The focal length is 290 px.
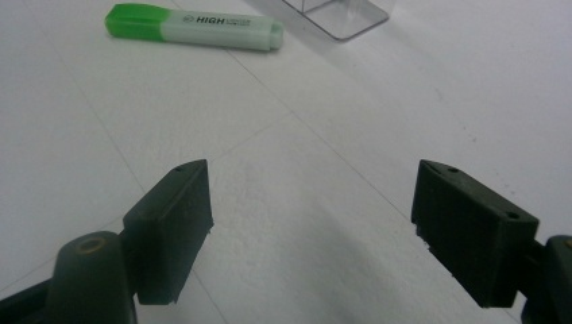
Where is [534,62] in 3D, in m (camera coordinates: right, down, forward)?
(0.184, -0.073, 0.215)

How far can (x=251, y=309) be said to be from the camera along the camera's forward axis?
0.401ft

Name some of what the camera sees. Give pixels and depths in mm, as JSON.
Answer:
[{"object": "highlighter", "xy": [196, 27], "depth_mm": 198}]

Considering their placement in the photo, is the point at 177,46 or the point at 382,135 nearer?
the point at 382,135

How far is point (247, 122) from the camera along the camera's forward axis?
173 mm

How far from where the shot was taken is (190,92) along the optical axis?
7.21 inches

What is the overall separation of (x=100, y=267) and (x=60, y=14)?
247mm

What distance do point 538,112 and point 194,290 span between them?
230 millimetres

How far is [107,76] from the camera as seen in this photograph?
18.7 cm

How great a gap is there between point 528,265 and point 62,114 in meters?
0.218

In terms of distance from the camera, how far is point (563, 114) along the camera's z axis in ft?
0.623

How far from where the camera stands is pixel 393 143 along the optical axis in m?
0.170

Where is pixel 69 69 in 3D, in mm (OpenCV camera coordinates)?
(-140, -60, 188)

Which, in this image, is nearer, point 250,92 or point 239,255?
point 239,255

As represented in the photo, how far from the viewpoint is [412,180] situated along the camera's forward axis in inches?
6.22

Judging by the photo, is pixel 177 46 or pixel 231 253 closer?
pixel 231 253

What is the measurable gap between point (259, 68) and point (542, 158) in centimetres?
18.1

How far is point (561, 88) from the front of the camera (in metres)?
0.202
